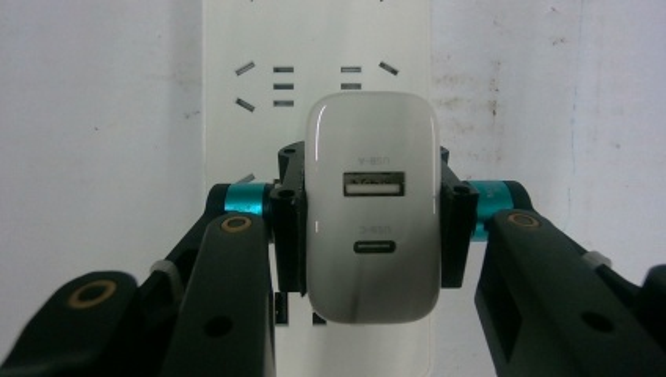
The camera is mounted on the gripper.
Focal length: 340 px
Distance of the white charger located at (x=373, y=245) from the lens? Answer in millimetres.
88 mm

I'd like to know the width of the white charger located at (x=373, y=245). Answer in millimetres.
33 mm

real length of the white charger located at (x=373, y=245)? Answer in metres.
0.060 m

